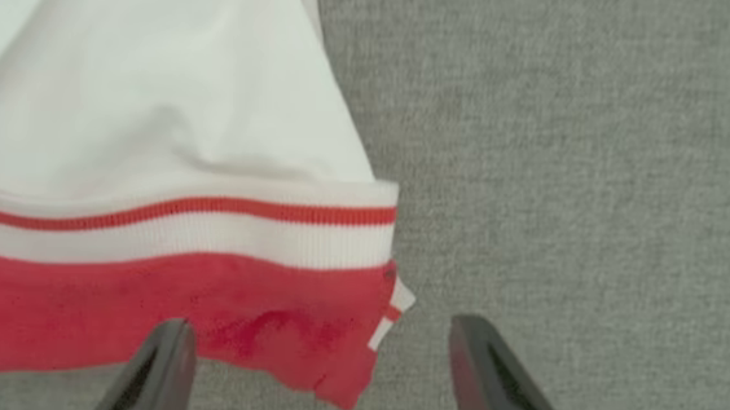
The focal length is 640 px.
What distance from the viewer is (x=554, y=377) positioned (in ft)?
0.55

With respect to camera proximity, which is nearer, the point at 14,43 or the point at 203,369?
the point at 14,43

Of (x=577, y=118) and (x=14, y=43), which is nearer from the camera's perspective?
(x=14, y=43)

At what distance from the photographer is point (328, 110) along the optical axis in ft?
0.41

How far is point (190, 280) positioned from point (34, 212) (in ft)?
0.11

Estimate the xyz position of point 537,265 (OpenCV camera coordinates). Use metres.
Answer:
(0.042, 0.015, 0.162)

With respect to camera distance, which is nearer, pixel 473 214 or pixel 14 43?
pixel 14 43

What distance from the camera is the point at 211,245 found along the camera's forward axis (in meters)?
0.12

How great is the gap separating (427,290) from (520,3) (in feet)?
0.23

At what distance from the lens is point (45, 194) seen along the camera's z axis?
0.404 ft

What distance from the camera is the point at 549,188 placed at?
162mm

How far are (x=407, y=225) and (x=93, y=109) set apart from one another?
0.245 ft

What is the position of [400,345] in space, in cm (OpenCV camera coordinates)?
(0.9, 3.5, 15.8)

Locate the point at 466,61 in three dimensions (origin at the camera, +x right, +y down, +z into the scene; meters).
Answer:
(0.023, -0.033, 0.156)

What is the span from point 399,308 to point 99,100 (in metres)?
0.08

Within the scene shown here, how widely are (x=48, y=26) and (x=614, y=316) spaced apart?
0.15 meters

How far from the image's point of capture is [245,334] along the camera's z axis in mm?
138

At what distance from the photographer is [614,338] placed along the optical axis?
168 millimetres

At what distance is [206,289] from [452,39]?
0.08 m

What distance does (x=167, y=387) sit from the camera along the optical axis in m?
0.08

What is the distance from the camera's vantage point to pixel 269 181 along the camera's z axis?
0.12 metres
